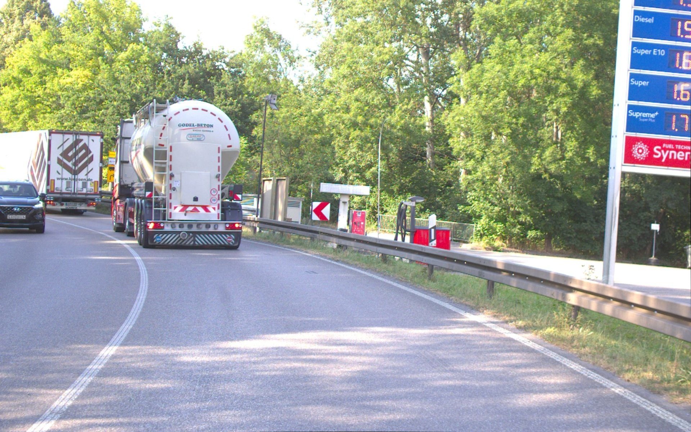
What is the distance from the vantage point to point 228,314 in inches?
607

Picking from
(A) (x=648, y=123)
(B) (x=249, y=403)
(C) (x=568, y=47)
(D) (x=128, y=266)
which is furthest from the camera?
(C) (x=568, y=47)

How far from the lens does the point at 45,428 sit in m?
7.92

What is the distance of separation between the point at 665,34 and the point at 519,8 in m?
42.4

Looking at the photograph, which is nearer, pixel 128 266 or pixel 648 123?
pixel 648 123

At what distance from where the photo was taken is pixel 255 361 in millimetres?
11252

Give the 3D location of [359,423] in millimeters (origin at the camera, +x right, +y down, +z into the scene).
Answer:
(107, 1404, 8230)

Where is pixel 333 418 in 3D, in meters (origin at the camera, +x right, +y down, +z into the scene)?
(-0.07, 1.40, 8.43)

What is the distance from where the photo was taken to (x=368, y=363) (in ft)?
37.0

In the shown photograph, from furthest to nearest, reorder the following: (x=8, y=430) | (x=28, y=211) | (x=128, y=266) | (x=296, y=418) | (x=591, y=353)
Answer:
(x=28, y=211)
(x=128, y=266)
(x=591, y=353)
(x=296, y=418)
(x=8, y=430)

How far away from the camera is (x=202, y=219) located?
30753 millimetres

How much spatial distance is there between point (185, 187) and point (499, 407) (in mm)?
22396

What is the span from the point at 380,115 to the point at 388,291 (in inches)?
2001

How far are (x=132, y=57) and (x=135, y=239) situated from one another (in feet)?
146

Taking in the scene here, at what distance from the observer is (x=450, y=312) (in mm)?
16087

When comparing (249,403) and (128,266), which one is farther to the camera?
(128,266)

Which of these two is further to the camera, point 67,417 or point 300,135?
point 300,135

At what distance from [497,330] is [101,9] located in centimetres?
6813

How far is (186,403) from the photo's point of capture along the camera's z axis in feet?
29.5

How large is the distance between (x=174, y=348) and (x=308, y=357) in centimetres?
143

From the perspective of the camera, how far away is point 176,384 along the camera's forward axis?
32.5 feet

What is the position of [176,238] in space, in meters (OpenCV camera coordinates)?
(-4.15, 0.67, 30.67)

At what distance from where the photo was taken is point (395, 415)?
8.57 m
